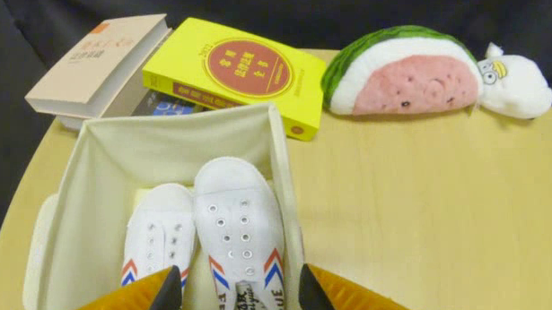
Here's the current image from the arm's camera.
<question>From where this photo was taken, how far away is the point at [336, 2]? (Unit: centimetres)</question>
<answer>46.1 cm.</answer>
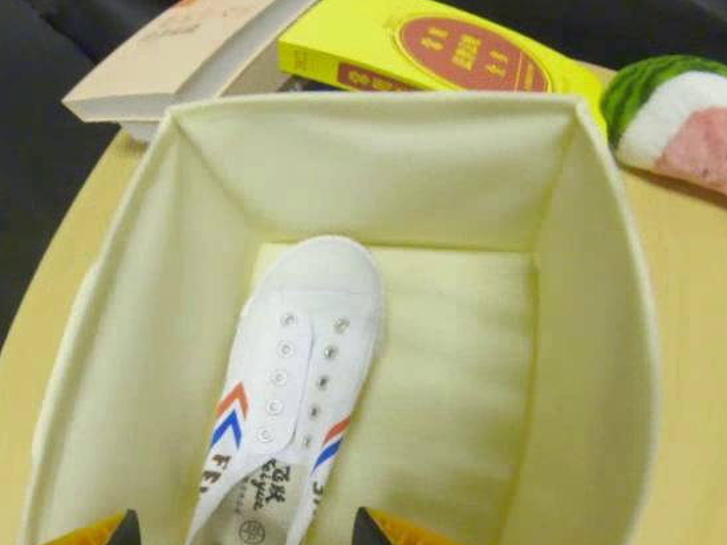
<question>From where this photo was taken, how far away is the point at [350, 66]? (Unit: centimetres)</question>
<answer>29.8 cm.</answer>
